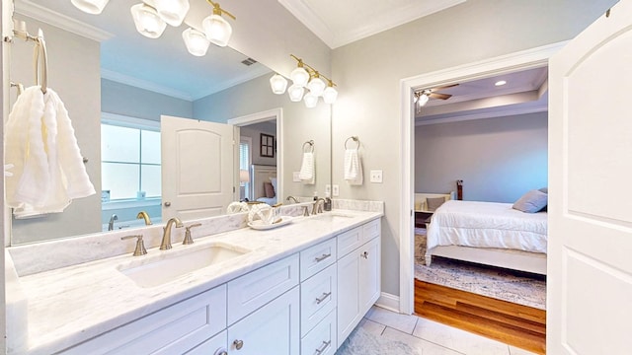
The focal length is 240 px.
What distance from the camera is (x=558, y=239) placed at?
4.26ft

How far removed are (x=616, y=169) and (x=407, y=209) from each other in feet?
4.03

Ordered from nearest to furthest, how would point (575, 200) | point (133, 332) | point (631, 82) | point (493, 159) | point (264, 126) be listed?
point (133, 332) → point (631, 82) → point (575, 200) → point (264, 126) → point (493, 159)

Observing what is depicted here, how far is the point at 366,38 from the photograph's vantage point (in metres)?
2.27

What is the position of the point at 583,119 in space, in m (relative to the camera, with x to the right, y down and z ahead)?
(1.26, -0.27, 1.13)

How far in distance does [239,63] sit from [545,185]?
5.88 meters

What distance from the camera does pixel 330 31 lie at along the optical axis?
231 cm

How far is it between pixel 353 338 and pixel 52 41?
7.59ft

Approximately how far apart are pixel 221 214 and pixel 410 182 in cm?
154

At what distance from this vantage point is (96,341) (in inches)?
22.3

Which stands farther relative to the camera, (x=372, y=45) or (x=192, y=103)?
(x=372, y=45)

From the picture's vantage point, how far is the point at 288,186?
2.14 m

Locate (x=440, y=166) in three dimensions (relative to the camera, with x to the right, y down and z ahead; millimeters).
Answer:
(3005, -273, 5727)

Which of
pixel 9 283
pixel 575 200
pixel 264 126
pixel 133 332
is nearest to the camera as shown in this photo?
pixel 9 283

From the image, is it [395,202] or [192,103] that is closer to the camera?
[192,103]

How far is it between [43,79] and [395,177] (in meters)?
2.09

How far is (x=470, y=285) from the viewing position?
8.56ft

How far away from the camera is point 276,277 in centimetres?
105

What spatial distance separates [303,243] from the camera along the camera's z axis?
1207 millimetres

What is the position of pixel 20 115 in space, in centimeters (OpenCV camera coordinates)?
(-84, -17, 67)

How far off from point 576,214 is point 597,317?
45 cm

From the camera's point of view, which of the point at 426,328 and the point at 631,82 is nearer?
the point at 631,82

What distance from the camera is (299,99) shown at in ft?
6.91
